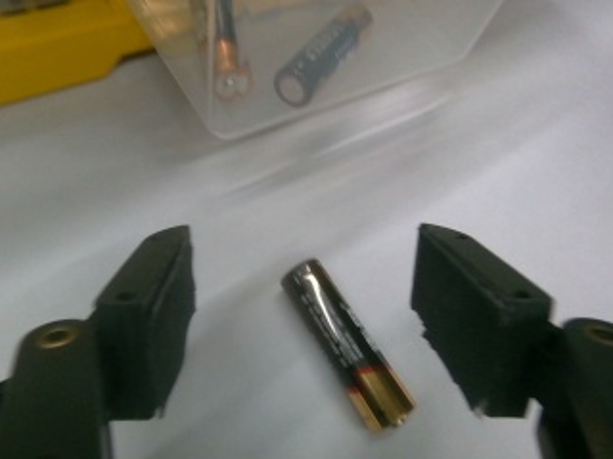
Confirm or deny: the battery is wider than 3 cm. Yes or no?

no

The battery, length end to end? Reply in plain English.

Roughly 5.0 cm.

